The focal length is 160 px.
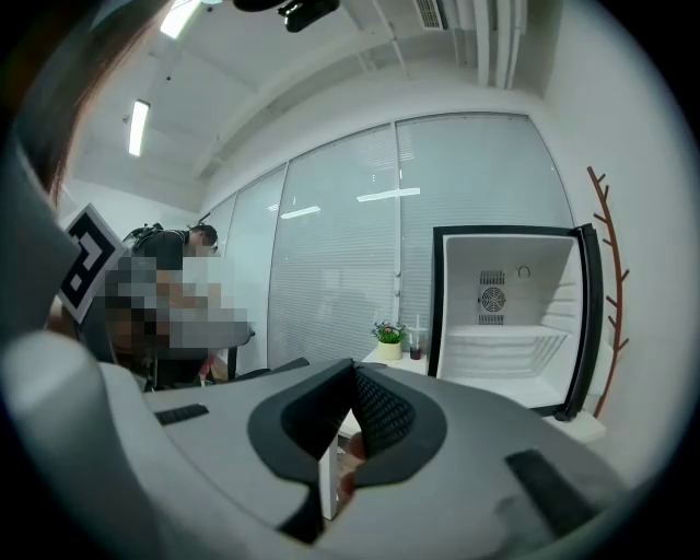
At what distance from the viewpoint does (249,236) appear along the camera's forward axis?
162.3 cm

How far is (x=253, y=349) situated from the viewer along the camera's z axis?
1414 mm

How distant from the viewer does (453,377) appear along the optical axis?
41.4 centimetres

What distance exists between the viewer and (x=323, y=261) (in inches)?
44.51

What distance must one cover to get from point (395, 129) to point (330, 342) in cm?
160.8

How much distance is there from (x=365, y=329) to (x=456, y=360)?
0.55 meters

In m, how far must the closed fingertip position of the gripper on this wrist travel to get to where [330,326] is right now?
0.99

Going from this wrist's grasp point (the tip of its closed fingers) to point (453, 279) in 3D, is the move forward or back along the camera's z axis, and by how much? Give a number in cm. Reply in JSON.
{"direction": "forward", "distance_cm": 40.7}

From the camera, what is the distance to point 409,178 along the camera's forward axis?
90.7 centimetres

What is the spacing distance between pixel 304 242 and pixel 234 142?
274.0cm

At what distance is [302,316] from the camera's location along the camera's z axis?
3.829 feet

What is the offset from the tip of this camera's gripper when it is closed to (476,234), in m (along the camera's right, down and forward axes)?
(0.295, -0.148, 0.217)

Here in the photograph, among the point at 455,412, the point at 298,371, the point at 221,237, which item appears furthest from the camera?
the point at 221,237

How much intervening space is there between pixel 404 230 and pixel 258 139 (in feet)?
8.84

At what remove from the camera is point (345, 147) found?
3.834ft

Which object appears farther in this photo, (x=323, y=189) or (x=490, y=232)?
(x=323, y=189)

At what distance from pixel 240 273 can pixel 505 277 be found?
2.12 metres

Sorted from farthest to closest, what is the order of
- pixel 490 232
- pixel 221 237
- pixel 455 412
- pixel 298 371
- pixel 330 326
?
pixel 221 237, pixel 330 326, pixel 490 232, pixel 298 371, pixel 455 412

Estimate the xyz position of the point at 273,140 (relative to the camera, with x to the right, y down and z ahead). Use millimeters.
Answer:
(-1012, -1759, 1673)

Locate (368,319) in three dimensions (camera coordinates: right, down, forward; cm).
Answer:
(9.5, 26.0, 94.6)

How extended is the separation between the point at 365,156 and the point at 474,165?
739 millimetres

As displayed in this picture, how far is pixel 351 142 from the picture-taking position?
1145 mm

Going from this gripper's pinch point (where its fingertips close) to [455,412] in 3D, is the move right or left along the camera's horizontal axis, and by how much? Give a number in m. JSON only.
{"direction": "right", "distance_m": 0.041}

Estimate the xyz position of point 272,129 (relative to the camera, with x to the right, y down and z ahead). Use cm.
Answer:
(-111.9, -207.2, 174.9)

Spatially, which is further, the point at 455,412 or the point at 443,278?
the point at 443,278

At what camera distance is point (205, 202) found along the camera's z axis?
2.72 meters

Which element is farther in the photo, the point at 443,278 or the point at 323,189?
the point at 323,189
